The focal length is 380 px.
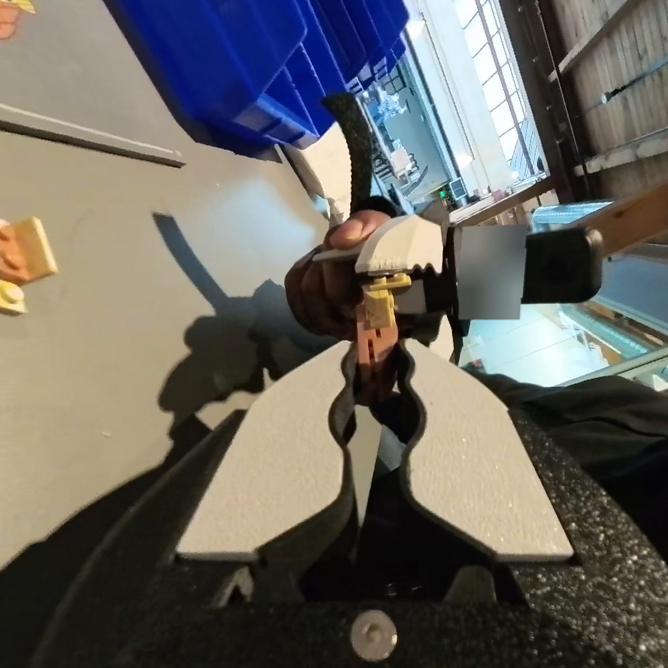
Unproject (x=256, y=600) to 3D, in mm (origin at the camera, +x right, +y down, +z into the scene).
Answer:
(-11, 40, 53)

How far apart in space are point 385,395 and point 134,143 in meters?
0.192

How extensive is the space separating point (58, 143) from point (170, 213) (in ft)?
0.183

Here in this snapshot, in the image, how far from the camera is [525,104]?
192.61 inches

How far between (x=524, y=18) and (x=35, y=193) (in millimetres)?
6208

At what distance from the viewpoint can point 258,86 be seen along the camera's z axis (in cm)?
29.1

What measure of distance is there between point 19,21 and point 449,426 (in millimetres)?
243

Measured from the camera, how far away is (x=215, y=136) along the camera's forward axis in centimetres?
34.3

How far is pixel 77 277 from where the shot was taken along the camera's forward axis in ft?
0.523

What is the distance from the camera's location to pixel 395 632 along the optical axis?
1.75 inches

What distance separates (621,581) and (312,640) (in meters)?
0.047

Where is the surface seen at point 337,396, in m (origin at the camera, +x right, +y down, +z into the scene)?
(0.002, 0.018, 0.098)

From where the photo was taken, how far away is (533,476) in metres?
0.069

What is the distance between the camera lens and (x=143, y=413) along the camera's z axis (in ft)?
0.505

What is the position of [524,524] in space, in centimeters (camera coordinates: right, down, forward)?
(3.4, 3.4, 6.0)

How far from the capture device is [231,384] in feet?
0.684

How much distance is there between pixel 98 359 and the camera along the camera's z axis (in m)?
0.149

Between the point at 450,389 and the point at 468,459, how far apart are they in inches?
0.99
